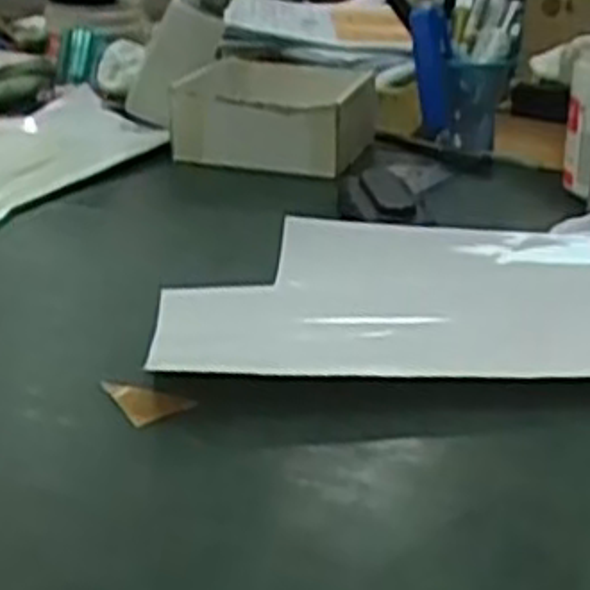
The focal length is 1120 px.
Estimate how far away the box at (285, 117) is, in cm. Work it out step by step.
Opposite edges: (170, 108), (375, 126)
Real size ~ 16.7 cm
Apparent size = sqrt((375 - 170)**2 + (126 - 108)**2) = 206 px
Distance = focal length * real size / apparent size = 1120 * 16.7 / 206 = 90.8 cm
